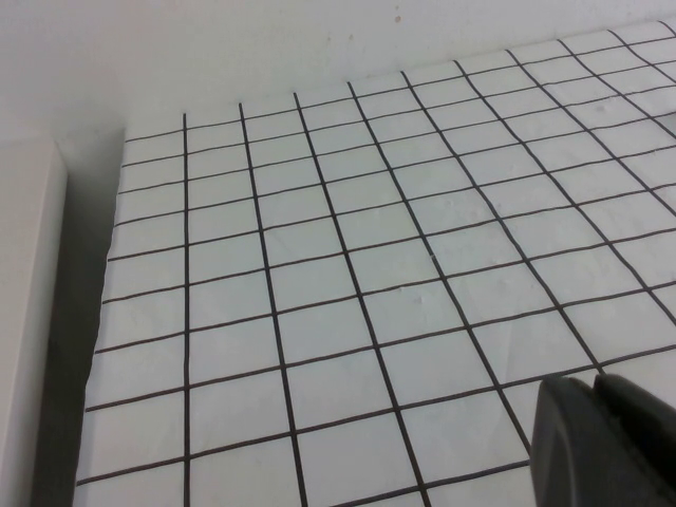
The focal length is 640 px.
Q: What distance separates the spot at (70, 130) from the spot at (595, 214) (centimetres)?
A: 41.5 cm
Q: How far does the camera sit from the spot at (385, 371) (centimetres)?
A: 31.8 cm
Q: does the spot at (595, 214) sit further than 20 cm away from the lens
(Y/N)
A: Y
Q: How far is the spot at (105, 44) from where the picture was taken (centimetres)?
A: 49.9 cm
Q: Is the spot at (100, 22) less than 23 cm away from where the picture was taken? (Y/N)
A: N
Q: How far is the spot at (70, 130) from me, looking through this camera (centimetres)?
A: 53.8 cm
